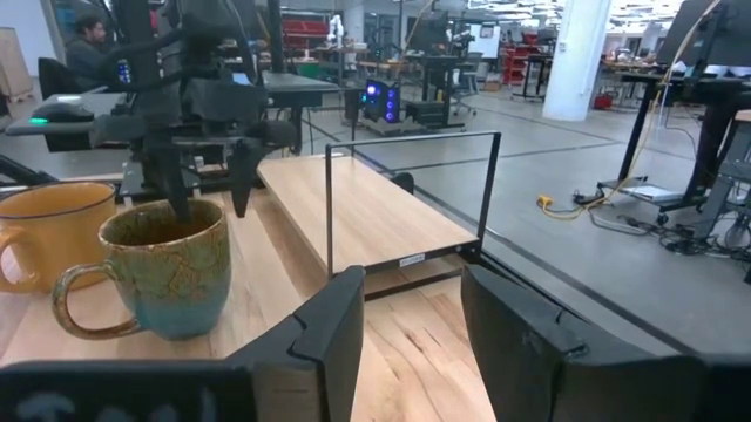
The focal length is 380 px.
Told to pick the object farther right in the photo, which should the robot choose: the black frame bar at pixel [471, 247] or the speckled olive-and-teal glazed mug at pixel [168, 267]? -> the black frame bar
If I tell someone to run a cable straight from the camera to one object, which needs more cable, the speckled olive-and-teal glazed mug at pixel [168, 267] or the black frame bar at pixel [471, 247]? -> the black frame bar
If the black frame bar at pixel [471, 247] is towed to the right on screen, is it being pulled toward the speckled olive-and-teal glazed mug at pixel [168, 267]? -> no
If the black frame bar at pixel [471, 247] and the speckled olive-and-teal glazed mug at pixel [168, 267] were lined up directly in front of the lens without changing how far each is from it, which would be at least partly hidden, the black frame bar at pixel [471, 247] or the speckled olive-and-teal glazed mug at pixel [168, 267]? -> the black frame bar
